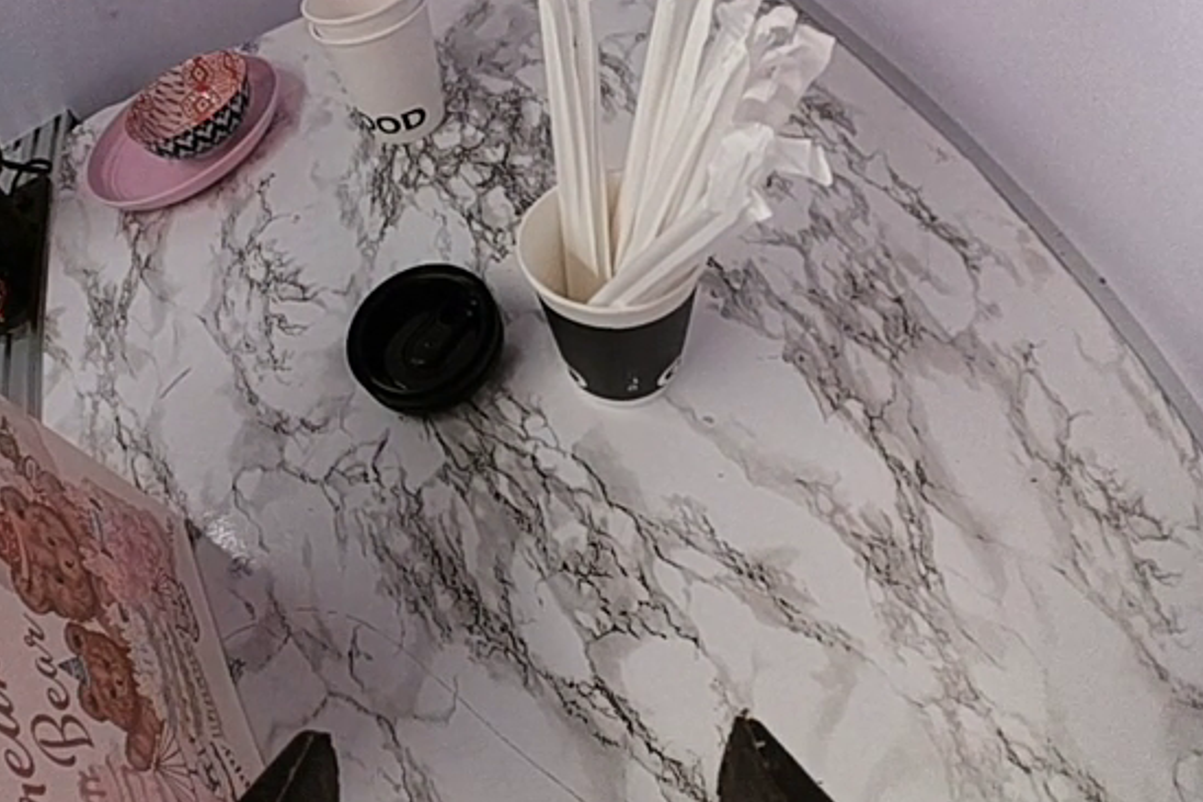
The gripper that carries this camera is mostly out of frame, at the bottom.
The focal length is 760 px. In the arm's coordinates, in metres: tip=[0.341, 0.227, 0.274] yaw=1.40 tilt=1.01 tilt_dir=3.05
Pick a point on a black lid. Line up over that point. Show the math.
Black lid: at (430, 331)
Spot straight below the gripper: (604, 791)
Error right in the picture ≈ -0.087 m
Error up in the picture ≈ 0.255 m
Picture right, in the arm's axes = (cos(yaw), sin(yaw)) = (cos(1.40), sin(1.40)) = (0.170, 0.985)
Picture up, in the arm's axes = (-sin(yaw), cos(yaw)) = (-0.985, 0.170)
Move = error right × picture right + error up × picture up = -0.087 × (0.170, 0.985) + 0.255 × (-0.985, 0.170) = (-0.266, -0.042) m
Goal = tip + move = (0.341, 0.227) + (-0.266, -0.042) = (0.075, 0.185) m
Length of the move = √((-0.266)² + (-0.042)²) = 0.269 m
Lined up to begin with (within 0.02 m)? 0.269 ≥ 0.02, so no
